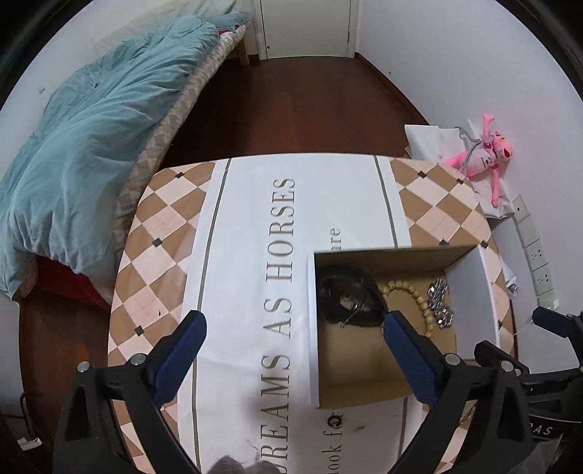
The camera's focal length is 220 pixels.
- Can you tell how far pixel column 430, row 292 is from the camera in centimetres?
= 22.2
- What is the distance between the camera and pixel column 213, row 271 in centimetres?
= 24.8
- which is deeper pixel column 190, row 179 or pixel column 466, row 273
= pixel column 190, row 179
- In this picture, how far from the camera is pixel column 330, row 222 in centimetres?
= 27.0
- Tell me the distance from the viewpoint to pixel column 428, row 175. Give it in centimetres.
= 30.1
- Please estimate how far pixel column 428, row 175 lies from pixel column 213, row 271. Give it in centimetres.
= 34.7
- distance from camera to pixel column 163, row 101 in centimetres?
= 38.4
